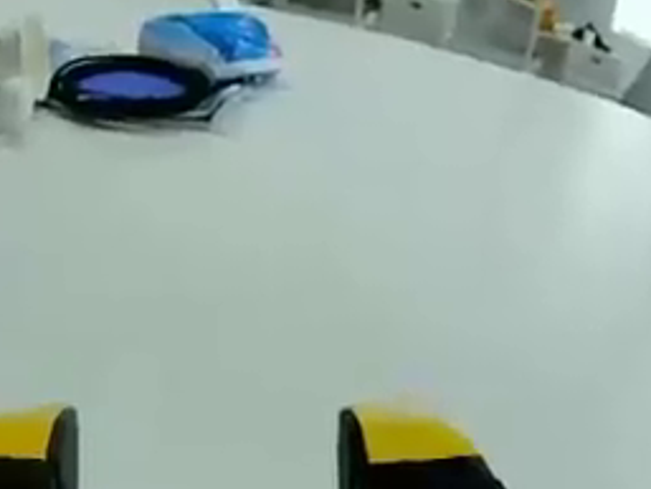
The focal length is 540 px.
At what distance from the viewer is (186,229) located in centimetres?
29.3

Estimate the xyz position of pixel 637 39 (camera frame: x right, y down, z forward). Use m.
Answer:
(2.553, -1.444, 3.505)

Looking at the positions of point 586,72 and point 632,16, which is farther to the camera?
point 632,16

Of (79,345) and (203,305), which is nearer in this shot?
(79,345)

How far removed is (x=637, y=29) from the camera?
3554 millimetres

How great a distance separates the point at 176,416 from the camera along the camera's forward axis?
0.19 m

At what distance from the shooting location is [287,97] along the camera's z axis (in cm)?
54.4

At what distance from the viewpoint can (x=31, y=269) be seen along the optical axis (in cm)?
22.7

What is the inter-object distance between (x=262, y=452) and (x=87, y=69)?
0.39 metres

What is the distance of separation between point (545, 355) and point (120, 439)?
0.699ft

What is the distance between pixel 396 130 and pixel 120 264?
1.141 ft

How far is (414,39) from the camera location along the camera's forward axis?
3.07 m

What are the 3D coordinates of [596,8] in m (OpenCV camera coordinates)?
(2.616, -1.980, 4.159)

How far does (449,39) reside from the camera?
9.831ft

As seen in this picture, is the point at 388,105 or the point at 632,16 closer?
the point at 388,105

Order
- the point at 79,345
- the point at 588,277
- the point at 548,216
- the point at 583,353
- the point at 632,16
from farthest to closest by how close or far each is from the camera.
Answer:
the point at 632,16, the point at 548,216, the point at 588,277, the point at 583,353, the point at 79,345

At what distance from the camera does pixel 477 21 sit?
2902 millimetres

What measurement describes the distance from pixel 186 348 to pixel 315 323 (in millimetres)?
64

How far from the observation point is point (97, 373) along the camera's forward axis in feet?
0.62

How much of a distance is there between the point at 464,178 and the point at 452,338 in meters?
0.23

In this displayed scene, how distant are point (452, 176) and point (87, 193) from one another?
29.9 cm

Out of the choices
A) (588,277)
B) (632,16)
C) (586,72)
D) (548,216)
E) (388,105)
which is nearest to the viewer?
(588,277)

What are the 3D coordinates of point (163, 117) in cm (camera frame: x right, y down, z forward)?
(-12.7, -10.1, 40.5)
